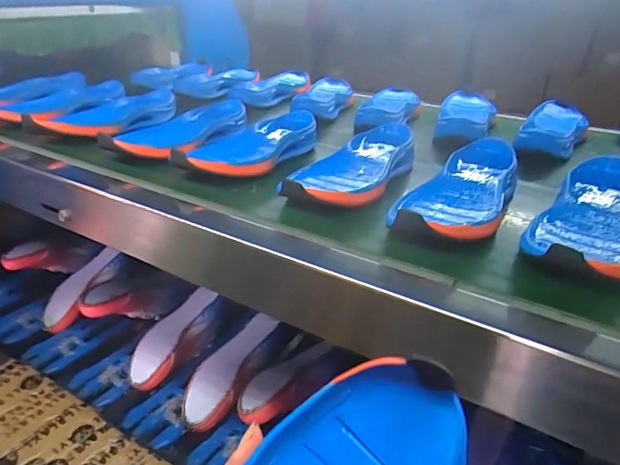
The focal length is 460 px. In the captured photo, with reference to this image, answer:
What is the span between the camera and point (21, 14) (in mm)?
979

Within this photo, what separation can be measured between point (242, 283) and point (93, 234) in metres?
0.247

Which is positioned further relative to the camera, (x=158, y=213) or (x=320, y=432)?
(x=158, y=213)

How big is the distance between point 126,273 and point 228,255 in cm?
61.8

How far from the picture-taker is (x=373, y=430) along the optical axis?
246 mm

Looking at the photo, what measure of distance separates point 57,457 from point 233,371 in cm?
27.6

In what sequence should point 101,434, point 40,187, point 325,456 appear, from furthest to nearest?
point 101,434 → point 40,187 → point 325,456

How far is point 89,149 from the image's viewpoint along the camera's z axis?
66.1 centimetres

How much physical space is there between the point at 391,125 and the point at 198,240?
13.36 inches

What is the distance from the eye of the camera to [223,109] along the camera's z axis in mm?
768

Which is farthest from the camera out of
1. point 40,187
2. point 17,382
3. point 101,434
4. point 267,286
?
point 17,382

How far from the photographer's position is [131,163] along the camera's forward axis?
0.627m

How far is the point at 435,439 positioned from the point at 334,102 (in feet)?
2.356

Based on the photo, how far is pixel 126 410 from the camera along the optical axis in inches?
30.13

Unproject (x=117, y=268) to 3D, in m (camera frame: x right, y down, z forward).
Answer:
(-0.422, 0.079, 1.010)

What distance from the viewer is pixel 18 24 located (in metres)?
0.991

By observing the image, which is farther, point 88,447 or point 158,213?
point 88,447

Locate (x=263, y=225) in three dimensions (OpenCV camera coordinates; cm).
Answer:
(-4.9, -0.7, 48.2)

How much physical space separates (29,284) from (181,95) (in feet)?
1.794

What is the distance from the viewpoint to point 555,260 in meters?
0.379

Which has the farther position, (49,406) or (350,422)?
(49,406)

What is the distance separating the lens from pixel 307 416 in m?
0.261

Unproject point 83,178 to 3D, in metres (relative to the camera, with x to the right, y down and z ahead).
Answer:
(-0.282, -0.067, 0.573)
